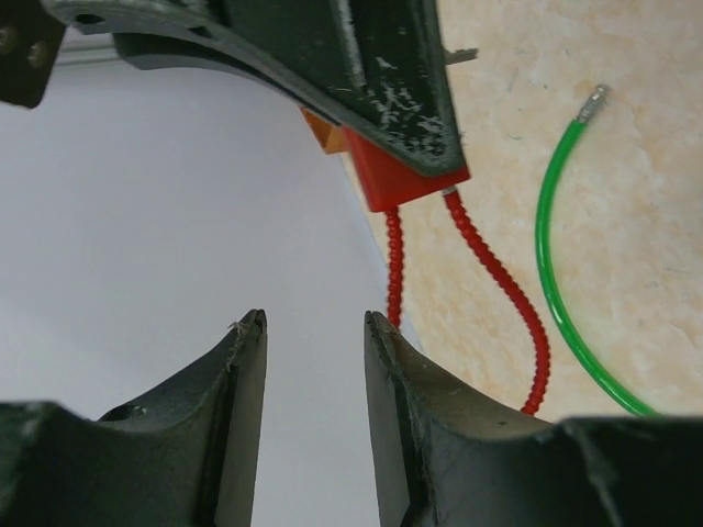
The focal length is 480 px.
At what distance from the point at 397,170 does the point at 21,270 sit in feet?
2.253

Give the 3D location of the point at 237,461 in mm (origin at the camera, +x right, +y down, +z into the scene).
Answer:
(-23, 39, 92)

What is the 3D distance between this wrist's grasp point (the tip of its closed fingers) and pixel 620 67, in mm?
368

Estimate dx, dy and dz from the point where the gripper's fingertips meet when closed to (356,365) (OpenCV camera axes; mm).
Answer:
(18, 140, 599)

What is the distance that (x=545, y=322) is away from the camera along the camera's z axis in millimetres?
519

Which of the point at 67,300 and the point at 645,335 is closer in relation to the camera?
the point at 645,335

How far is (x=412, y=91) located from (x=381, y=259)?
67.3 centimetres

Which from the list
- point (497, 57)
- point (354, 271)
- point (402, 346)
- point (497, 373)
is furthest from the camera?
point (354, 271)

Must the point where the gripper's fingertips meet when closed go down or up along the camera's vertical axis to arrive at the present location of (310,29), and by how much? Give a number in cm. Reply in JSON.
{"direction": "up", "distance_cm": 8.4}

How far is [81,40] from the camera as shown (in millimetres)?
738

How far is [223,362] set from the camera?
3.88 inches

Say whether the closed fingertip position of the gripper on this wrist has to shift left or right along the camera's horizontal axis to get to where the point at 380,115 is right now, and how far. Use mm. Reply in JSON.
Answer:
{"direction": "right", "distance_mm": 20}

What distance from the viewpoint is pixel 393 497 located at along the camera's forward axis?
0.094 meters

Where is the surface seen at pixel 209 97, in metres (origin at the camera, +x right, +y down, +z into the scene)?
(-0.251, -0.294, 0.819)

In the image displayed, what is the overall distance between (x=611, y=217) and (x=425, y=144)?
35.4 centimetres

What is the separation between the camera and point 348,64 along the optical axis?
132 millimetres

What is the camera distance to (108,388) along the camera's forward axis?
624 millimetres

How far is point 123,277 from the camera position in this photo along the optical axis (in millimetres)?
676

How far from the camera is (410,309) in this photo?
0.758m

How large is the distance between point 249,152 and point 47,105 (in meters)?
0.329

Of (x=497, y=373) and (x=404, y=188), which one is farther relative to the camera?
(x=497, y=373)

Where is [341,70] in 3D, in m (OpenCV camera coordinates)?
(-0.003, -0.054, 0.132)

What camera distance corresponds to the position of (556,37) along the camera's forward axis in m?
0.426

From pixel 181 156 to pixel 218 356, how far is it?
2.413ft

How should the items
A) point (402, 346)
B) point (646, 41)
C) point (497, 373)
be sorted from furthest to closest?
point (497, 373) → point (646, 41) → point (402, 346)

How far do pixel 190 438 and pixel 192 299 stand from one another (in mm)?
677

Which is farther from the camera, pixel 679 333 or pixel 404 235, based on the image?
pixel 404 235
